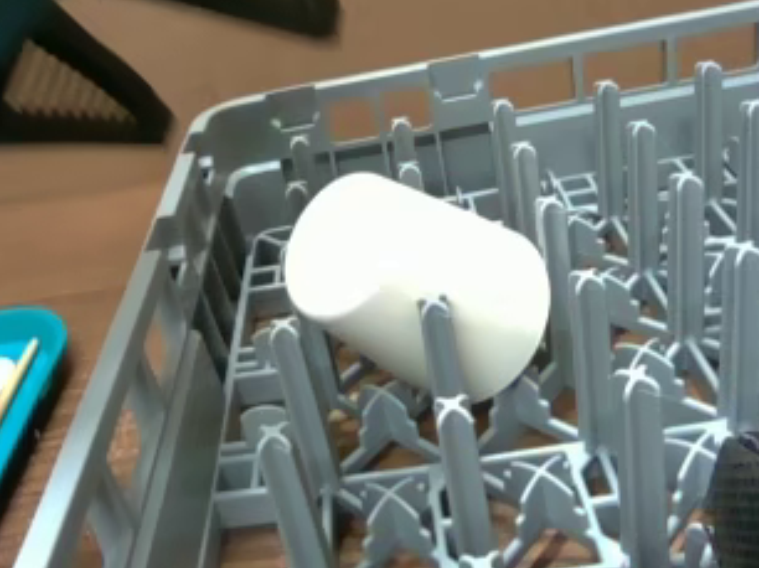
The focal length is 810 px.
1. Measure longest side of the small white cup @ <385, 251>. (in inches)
4.2
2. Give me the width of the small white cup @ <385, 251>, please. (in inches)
2.5
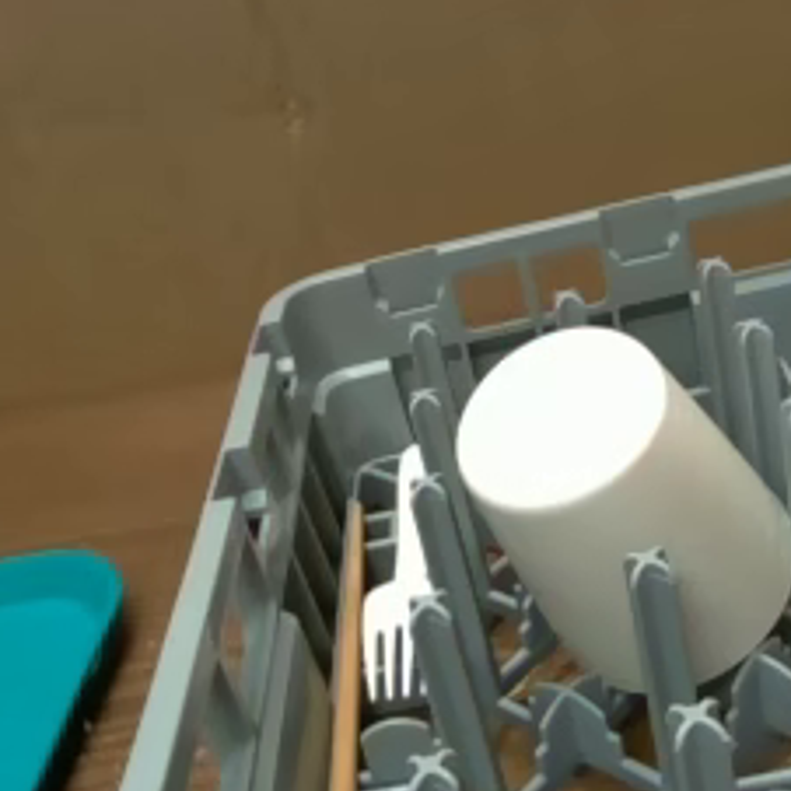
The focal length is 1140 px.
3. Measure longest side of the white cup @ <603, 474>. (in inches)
4.1
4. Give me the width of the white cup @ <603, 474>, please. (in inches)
2.5
